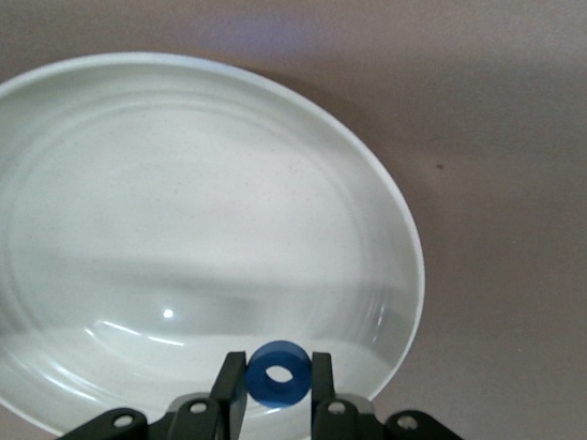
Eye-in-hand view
Input: depth from camera for the point at (236, 229)
(Unit: cm) Digits only.
Output: 17.7
Input: What is the distance between the camera and the point at (431, 439)? (Unit: cm) Digits only.
Output: 10.1
Input: Is the camera closer to the point at (196, 259) than to the point at (226, 105)?
Output: No
Input: How distant is the point at (236, 229) from the point at (196, 259)? (Unit: cm) Digits only.
Output: 2.3
